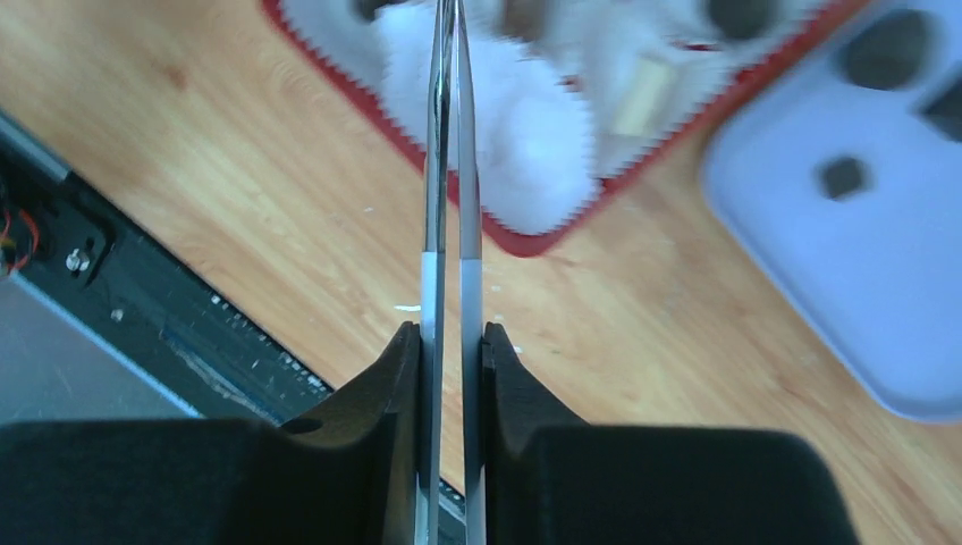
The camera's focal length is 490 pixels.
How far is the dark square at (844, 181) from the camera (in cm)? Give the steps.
Real size ≈ 1.9 cm
Edges: (836, 159), (850, 195)
Size in pixels = √((850 − 836)² + (195 − 159)²) = 39 px
Distance = focal length × real size / size in pixels = 490 × 1.9 / 39 = 23.9 cm
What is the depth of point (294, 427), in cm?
7.0
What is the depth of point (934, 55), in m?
0.216
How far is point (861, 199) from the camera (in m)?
0.247
